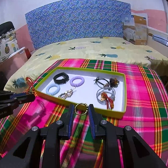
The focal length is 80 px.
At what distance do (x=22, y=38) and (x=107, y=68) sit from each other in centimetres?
162.0

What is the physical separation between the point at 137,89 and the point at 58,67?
327mm

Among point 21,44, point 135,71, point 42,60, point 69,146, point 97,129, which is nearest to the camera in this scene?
point 97,129

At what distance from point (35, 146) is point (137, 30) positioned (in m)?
1.477

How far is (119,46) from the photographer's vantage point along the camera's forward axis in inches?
35.33

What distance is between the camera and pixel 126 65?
13.83 inches

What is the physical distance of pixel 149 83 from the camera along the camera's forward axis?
243 mm

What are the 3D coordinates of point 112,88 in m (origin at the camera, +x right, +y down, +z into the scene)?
(0.089, 0.013, 0.243)

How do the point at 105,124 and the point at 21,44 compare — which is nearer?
the point at 105,124

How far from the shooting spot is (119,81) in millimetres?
270

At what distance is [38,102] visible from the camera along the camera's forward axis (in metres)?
0.231

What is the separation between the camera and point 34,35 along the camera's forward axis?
1086 mm

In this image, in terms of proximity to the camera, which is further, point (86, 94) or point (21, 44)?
point (21, 44)

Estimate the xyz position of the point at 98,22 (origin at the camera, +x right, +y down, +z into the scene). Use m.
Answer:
(0.259, -1.061, 1.101)

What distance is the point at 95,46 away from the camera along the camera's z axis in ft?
2.951

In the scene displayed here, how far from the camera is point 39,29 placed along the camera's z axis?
3.414 ft

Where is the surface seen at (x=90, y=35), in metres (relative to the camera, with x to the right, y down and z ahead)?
(0.125, -0.853, 1.254)

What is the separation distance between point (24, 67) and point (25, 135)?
87.3 centimetres

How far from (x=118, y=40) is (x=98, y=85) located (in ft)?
4.208

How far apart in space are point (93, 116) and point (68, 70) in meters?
0.269

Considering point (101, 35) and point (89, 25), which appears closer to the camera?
point (89, 25)

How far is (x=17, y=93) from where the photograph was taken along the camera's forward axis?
0.449 feet

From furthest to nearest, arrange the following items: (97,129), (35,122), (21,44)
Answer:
(21,44) → (35,122) → (97,129)
